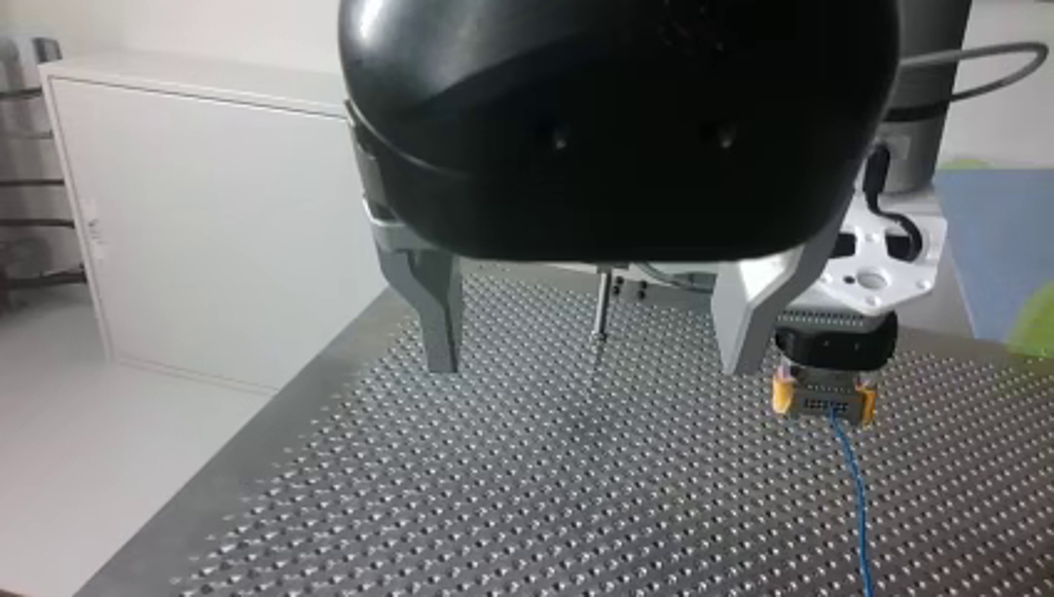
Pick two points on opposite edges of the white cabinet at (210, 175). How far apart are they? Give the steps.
Real span ≈ 76.8 cm
Edge pixels: (185, 55), (257, 391)
Span in the image = sqrt((257 - 185)^2 + (391 - 55)^2) = 344 px
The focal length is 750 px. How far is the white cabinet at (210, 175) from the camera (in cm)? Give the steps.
Depth = focal length * real span / span in the image = 750 * 76.8 / 344 = 167.4 cm
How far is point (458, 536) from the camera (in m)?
0.53
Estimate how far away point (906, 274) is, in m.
0.37
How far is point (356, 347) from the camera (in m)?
0.74
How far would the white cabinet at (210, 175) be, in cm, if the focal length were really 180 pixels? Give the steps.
Depth = focal length * real span / span in the image = 180 * 76.8 / 344 = 40.2 cm
